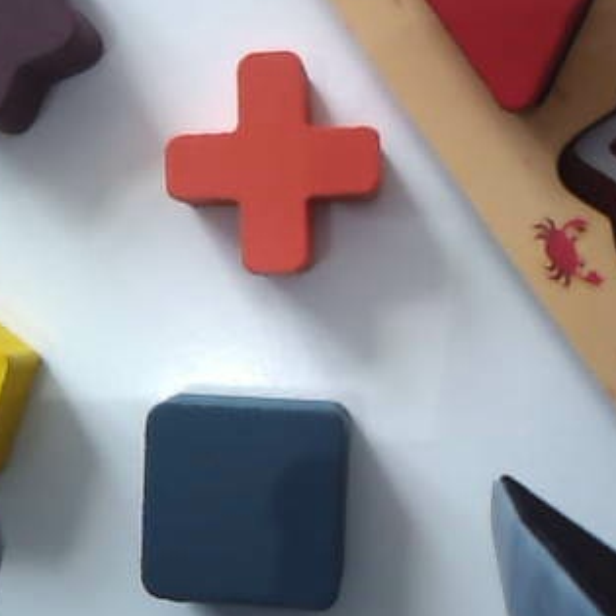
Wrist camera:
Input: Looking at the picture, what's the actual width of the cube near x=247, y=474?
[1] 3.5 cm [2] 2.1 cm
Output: 1
